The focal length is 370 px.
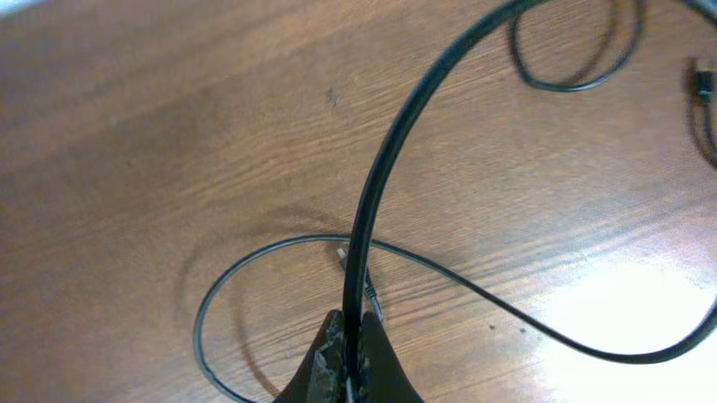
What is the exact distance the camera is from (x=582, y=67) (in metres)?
0.317

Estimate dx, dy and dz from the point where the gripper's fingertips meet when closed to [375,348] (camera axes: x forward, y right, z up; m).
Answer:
(-0.024, 0.004, 0.005)

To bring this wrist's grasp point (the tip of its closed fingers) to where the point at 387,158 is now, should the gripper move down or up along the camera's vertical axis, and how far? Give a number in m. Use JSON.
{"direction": "up", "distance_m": 0.045}

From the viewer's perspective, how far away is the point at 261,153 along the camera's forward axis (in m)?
0.333

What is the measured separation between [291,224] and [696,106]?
14.43 inches

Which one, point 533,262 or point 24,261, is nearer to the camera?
point 533,262

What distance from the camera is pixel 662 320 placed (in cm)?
30.8

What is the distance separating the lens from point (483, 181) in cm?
32.0

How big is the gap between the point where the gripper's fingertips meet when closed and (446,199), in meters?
0.242

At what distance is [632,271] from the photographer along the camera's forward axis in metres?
0.310

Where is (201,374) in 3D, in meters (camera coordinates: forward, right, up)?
(0.331, -0.145, -0.158)

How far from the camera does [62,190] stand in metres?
0.345

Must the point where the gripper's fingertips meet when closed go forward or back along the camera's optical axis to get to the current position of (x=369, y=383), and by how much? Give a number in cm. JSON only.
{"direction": "back", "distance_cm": 3.5}

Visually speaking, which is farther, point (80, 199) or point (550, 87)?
point (80, 199)

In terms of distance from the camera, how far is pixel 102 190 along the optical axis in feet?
1.122

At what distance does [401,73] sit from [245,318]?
26.3 cm

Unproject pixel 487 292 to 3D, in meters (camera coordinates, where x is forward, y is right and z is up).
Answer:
(0.317, 0.112, -0.079)

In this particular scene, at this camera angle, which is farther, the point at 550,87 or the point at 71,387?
the point at 71,387

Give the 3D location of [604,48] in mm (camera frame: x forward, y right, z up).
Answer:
(317, 216, 135)

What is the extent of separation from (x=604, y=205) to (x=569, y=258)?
0.055 m

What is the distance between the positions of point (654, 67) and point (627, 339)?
0.237 meters

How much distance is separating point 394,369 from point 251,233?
287mm

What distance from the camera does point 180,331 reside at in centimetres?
33.4

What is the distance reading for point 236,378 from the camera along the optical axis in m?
0.329

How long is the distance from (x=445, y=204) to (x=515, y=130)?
9.0 cm
